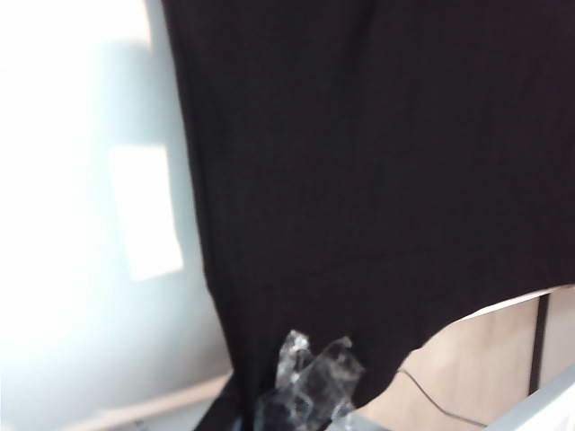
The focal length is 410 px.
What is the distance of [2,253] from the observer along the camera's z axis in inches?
4.20

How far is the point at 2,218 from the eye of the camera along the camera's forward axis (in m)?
0.106
